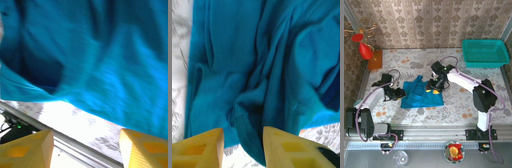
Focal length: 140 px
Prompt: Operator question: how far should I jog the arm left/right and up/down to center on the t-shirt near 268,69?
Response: right by 2.3 cm and up by 2.8 cm

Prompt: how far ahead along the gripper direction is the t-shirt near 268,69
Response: about 5.2 cm

